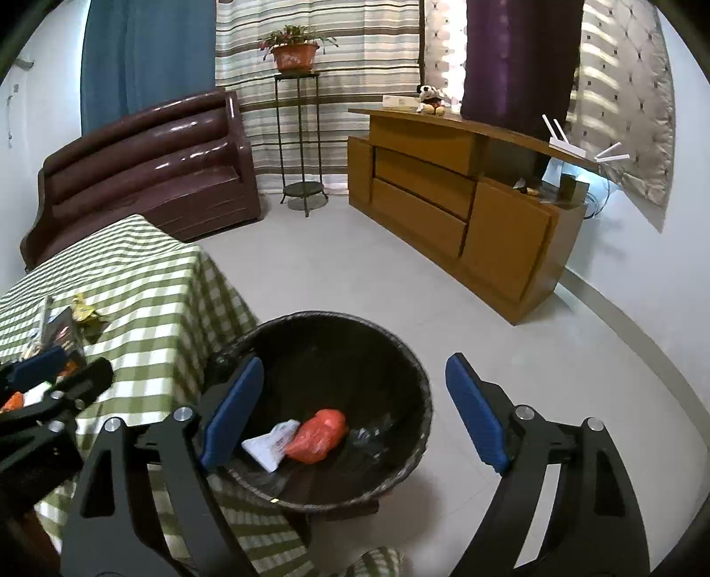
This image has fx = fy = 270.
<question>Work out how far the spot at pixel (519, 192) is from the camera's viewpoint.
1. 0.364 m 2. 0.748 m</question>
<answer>2.</answer>
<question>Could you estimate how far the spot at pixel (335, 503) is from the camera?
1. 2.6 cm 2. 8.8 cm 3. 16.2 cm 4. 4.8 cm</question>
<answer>3.</answer>
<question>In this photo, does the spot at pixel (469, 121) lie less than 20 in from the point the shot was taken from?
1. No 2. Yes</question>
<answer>1.</answer>
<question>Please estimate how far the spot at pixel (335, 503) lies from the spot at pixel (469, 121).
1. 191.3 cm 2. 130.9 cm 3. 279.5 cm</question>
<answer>2.</answer>
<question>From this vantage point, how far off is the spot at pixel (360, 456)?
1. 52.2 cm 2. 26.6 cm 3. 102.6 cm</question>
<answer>2.</answer>
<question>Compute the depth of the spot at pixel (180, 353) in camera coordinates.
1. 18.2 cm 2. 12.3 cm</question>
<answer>1.</answer>
